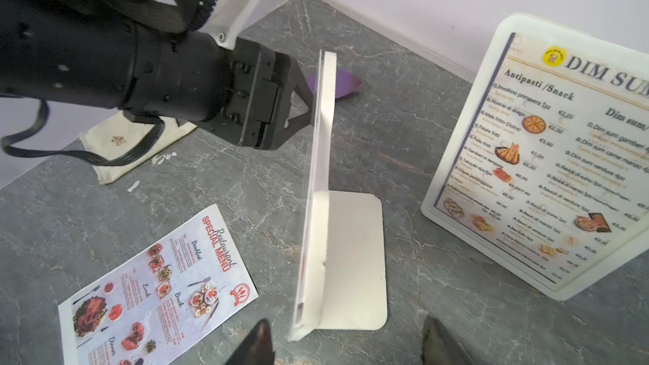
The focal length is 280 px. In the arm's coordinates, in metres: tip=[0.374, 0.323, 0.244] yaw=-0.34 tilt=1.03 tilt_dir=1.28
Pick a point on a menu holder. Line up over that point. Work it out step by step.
Menu holder: at (597, 147)
Where the gripper would land: (366, 359)
Error right in the image ≈ 0.175 m
Error up in the image ≈ 0.119 m
Image right, in the arm's axes = (cos(yaw), sin(yaw)) = (cos(-0.34), sin(-0.34)) = (0.943, -0.333)
Image up, in the arm's axes = (-sin(yaw), cos(yaw)) = (0.333, 0.943)
Move = error right * image right + error up * image up = 0.175 * (0.943, -0.333) + 0.119 * (0.333, 0.943) = (0.205, 0.054) m
Goal = tip + move = (0.374, 0.323) + (0.205, 0.054) = (0.579, 0.377) m
Distance to move = sqrt(0.205^2 + 0.054^2) = 0.212 m
Lined up to begin with (within 0.02 m)? 0.212 >= 0.02, so no
